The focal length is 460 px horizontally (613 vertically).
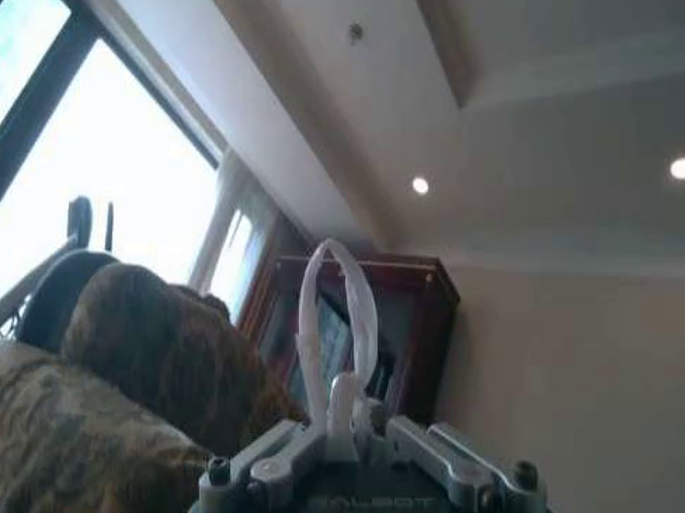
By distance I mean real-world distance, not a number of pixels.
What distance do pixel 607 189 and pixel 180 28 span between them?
259.9cm

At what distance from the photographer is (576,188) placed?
2.682 m

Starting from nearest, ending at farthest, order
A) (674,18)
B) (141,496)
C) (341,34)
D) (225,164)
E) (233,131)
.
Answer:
1. (141,496)
2. (674,18)
3. (341,34)
4. (233,131)
5. (225,164)

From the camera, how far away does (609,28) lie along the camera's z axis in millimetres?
2079

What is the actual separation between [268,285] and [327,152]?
45.59 inches

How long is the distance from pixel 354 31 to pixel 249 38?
623 millimetres

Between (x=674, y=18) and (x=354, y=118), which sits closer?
(x=674, y=18)

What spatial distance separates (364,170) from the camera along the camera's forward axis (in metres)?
3.391

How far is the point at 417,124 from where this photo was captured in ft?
9.294

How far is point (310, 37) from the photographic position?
2.691 meters

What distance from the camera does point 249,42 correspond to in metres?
2.659

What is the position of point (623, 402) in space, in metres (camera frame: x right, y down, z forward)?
(1.522, 0.596, 2.495)

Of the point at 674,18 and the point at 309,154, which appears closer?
the point at 674,18

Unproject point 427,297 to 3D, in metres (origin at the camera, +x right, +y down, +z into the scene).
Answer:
(0.541, 0.199, 2.946)

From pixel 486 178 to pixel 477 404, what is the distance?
107.5cm

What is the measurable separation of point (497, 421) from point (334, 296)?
1.290 meters

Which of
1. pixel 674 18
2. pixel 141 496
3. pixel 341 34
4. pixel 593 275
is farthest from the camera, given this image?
pixel 593 275

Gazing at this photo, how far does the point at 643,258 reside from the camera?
107.10 inches

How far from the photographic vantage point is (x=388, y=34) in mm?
2444

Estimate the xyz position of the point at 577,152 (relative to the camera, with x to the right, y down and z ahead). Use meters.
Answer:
(1.269, -0.424, 2.496)

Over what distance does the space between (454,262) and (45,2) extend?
305.1 cm

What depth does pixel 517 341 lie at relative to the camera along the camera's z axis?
2.948 metres
